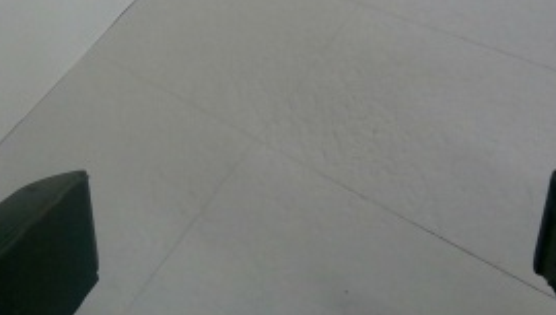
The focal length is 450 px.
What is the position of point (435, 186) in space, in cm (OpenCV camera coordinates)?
(6.2, 1.1, 17.6)

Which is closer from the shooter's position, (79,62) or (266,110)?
(266,110)

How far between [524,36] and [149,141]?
17.8 centimetres

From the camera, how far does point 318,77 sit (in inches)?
8.26

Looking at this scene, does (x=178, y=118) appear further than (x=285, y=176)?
Yes

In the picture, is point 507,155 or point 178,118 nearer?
point 507,155

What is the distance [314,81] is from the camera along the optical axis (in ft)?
0.686

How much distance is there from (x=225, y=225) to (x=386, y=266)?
0.065 m

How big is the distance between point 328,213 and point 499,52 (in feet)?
0.351

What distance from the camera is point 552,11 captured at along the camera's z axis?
0.675 ft

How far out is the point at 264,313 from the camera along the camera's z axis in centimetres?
16.4

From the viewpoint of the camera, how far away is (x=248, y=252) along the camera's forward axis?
0.578 ft

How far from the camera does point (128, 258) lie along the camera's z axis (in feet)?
0.602

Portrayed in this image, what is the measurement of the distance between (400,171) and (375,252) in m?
0.035

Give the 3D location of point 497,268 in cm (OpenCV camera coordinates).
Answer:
(7.8, 4.0, 15.9)

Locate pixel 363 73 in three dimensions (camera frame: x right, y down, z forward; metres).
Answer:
(0.039, -0.039, 0.207)

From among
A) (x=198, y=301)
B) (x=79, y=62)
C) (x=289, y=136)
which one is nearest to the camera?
(x=198, y=301)

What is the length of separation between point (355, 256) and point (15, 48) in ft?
0.738

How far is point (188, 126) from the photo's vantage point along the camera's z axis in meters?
0.209

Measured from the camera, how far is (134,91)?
0.225 metres

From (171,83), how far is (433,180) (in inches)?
5.18

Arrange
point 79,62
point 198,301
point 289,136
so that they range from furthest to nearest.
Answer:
point 79,62 > point 289,136 > point 198,301

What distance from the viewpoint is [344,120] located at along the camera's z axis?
0.645 feet
